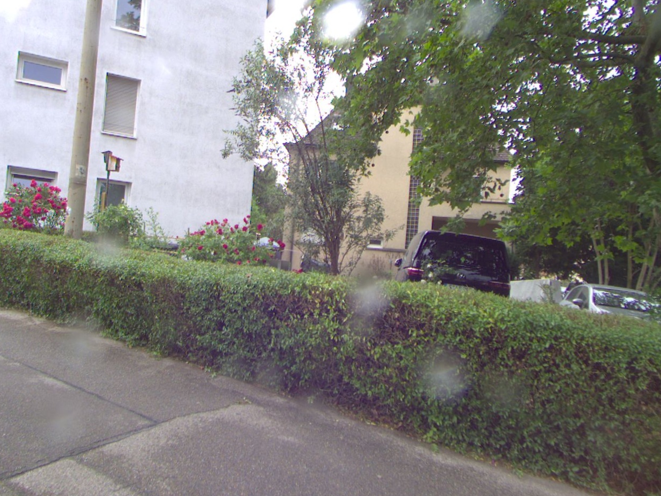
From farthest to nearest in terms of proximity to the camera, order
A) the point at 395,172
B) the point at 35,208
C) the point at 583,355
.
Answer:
the point at 395,172, the point at 35,208, the point at 583,355

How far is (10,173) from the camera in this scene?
12.4 meters

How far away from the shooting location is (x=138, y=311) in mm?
5815

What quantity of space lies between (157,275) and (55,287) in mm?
2041

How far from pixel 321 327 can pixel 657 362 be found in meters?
2.40

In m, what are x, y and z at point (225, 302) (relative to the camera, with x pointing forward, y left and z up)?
(4.97, 1.01, -0.51)

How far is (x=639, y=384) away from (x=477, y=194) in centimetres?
427

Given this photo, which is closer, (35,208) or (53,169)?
(35,208)

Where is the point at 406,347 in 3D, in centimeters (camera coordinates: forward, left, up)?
(407, -56, -72)

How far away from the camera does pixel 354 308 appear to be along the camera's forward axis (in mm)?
4355

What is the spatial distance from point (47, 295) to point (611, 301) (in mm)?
10637

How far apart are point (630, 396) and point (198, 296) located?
358 centimetres

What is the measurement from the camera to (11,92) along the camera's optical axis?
12210mm

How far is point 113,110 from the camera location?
13628 mm

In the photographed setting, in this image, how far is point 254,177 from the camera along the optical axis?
609 inches

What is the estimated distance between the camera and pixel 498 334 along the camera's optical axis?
12.5 ft

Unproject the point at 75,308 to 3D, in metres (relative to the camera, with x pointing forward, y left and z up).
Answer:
(6.78, 3.44, -0.79)

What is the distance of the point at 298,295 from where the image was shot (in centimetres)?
462

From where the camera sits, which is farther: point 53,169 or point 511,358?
point 53,169

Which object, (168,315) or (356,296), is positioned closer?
(356,296)

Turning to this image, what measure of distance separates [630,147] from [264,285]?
4.61m

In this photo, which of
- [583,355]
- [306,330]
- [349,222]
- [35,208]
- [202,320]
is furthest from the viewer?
[35,208]

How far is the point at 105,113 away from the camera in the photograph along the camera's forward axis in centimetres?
1355
